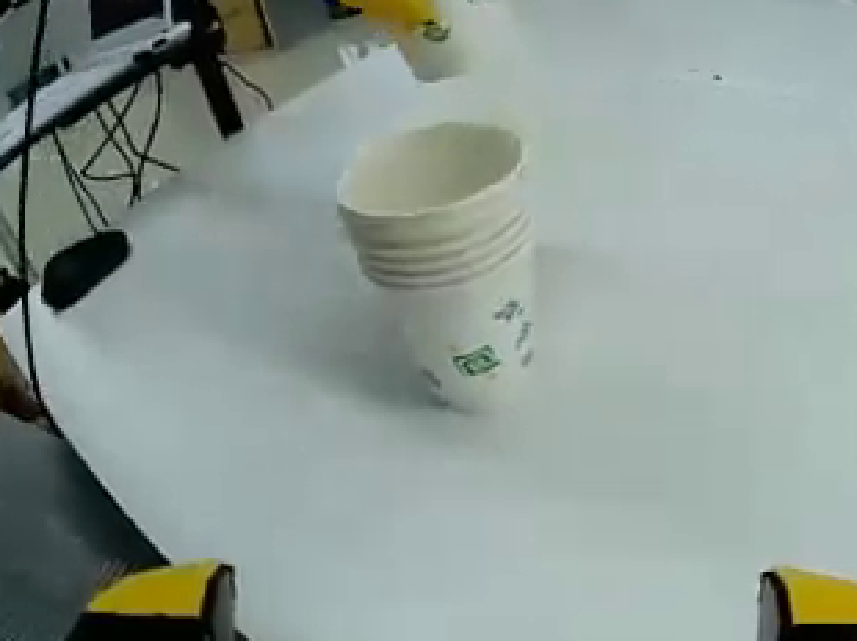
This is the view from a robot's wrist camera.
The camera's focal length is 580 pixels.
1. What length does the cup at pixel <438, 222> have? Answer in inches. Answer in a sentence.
The physical length of the cup at pixel <438, 222> comes to roughly 4.9in.
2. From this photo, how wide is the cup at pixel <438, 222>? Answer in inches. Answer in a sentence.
The real width of the cup at pixel <438, 222> is roughly 2.5in.
